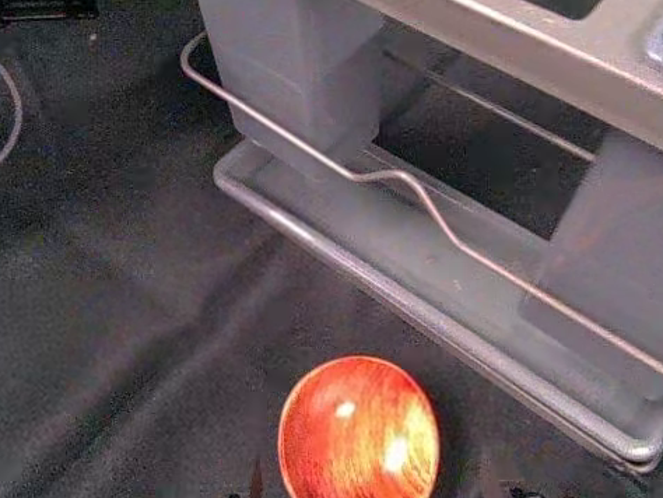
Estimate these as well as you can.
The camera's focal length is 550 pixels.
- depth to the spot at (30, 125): 32.0 cm
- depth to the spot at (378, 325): 25.4 cm
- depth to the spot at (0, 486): 22.1 cm
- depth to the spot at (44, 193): 29.6 cm
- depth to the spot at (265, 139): 24.7 cm
